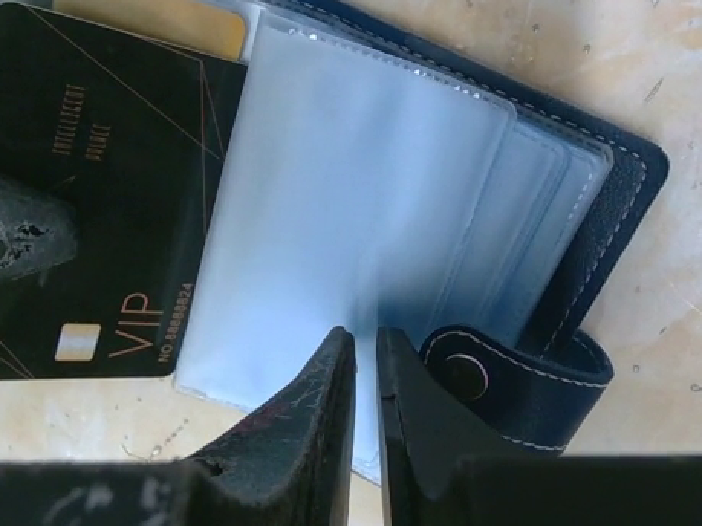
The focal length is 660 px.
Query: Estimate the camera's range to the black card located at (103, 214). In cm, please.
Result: 14.2 centimeters
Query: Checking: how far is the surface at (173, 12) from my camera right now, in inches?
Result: 5.2 inches
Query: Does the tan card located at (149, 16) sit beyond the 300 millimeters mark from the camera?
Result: no
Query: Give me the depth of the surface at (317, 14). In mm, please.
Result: 136 millimeters
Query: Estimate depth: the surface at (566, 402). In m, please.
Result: 0.127 meters
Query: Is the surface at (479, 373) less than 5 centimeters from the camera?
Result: no
